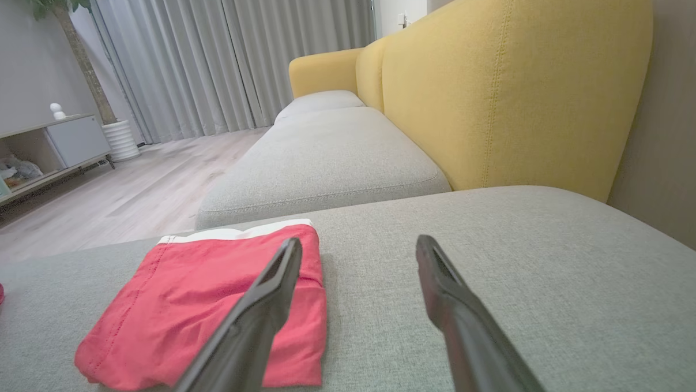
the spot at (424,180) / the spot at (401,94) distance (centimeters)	60.6
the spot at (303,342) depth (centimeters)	17.7
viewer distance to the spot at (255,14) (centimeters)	319.1
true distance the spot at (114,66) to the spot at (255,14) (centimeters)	168.0
